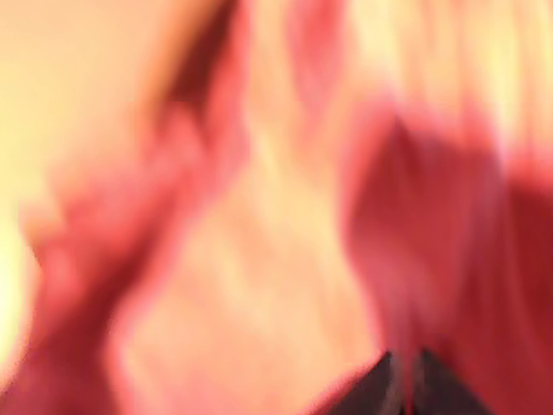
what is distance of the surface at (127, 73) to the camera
0.178 meters, roughly.
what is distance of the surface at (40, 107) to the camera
0.164 meters, roughly.
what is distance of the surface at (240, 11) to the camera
0.204 meters, roughly.
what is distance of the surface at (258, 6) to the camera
0.208 meters, roughly.
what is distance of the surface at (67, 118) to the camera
0.167 meters, roughly.
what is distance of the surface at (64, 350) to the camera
0.146 meters, roughly.
